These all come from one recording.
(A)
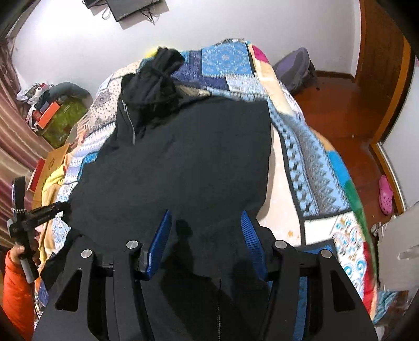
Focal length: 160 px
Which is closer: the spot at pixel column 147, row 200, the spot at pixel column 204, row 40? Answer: The spot at pixel column 147, row 200
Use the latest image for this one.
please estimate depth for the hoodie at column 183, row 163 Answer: ~8.3 inches
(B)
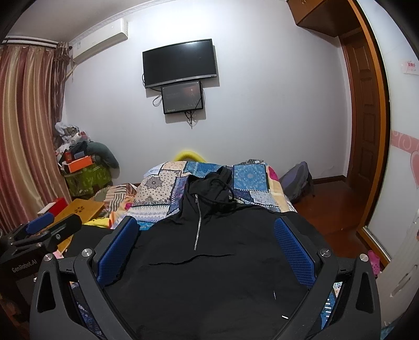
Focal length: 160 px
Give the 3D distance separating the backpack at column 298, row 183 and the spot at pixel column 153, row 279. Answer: ~59.1 inches
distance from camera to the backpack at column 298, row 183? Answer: ~54.4 inches
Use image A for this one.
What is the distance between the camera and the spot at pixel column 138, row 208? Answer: ~7.7 inches
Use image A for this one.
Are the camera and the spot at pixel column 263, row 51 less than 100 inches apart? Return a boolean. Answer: True
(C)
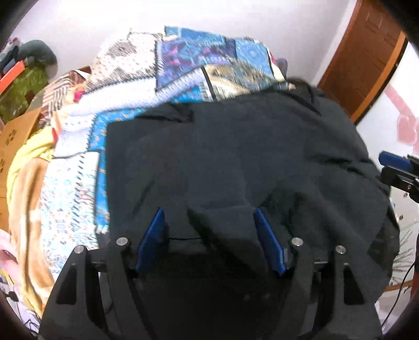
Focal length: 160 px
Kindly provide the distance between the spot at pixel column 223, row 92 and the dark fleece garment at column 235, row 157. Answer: ~6.0 inches
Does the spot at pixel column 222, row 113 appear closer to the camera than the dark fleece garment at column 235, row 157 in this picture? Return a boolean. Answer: False
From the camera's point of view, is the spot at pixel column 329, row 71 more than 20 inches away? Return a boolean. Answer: True
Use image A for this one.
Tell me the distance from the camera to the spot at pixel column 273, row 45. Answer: ~39.6 inches
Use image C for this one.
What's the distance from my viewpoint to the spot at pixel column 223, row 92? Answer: ~11.1 inches
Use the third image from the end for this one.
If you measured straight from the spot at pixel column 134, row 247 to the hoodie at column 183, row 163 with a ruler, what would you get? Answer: ~5.9 inches
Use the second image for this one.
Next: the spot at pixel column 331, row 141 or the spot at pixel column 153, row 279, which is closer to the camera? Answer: The spot at pixel column 153, row 279
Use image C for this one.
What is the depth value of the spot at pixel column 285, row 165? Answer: ~7.7 inches
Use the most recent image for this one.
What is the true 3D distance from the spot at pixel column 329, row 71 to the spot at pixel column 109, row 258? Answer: ~95.3 inches
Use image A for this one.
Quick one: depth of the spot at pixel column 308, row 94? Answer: ~41.6 inches
